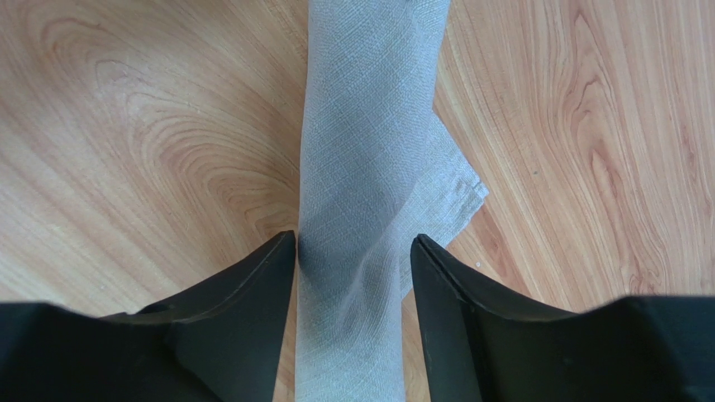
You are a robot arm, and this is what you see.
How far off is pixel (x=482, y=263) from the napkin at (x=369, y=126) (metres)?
0.127 metres
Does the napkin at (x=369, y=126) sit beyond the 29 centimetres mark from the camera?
nope
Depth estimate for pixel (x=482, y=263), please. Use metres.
0.219 metres
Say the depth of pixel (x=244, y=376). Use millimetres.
85 millimetres
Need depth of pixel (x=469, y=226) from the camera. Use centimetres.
20.7 centimetres
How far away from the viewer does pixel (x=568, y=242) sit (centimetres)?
24.3 centimetres
